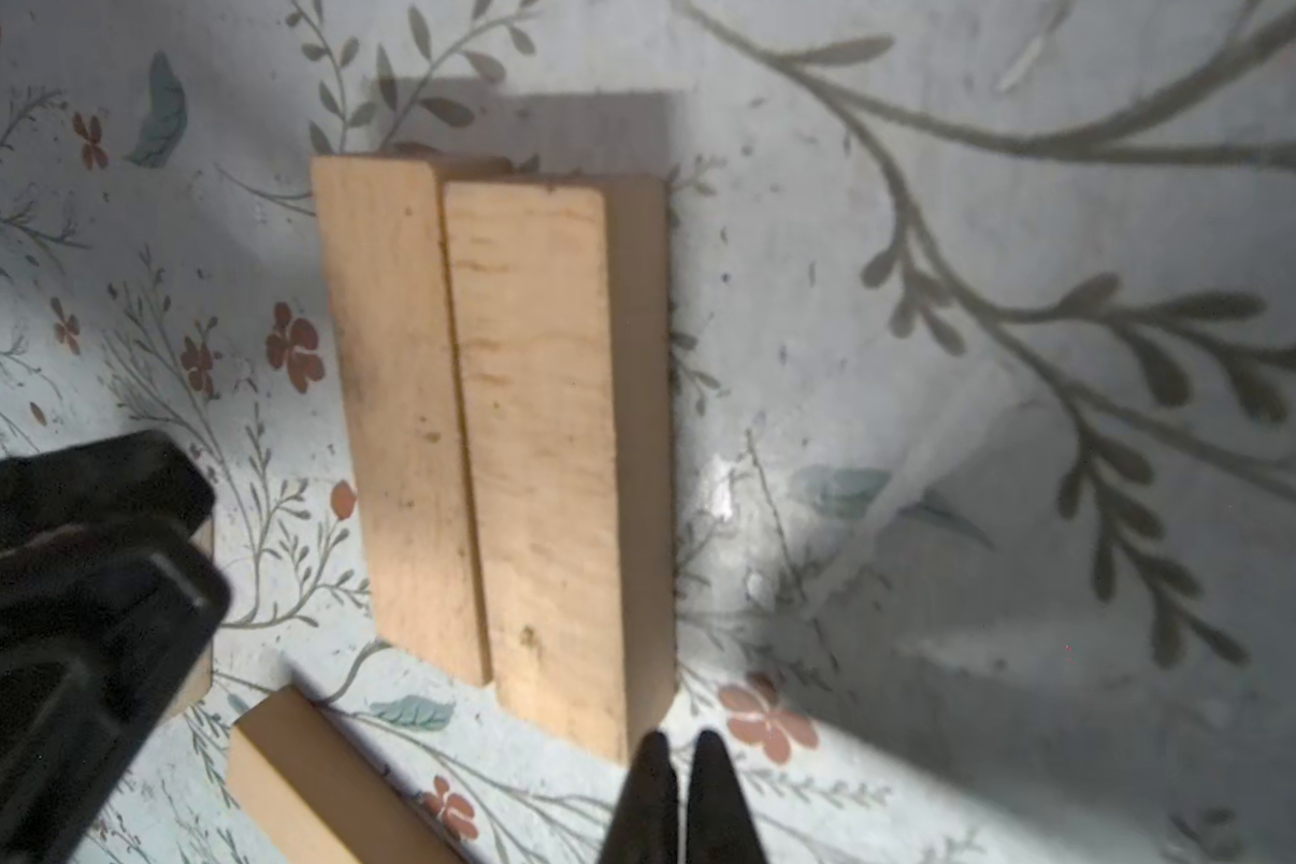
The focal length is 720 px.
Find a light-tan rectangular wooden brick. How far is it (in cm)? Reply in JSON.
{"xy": [558, 250], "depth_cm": 8.3}
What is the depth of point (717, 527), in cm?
10.1
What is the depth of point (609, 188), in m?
0.080
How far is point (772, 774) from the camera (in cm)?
10.8
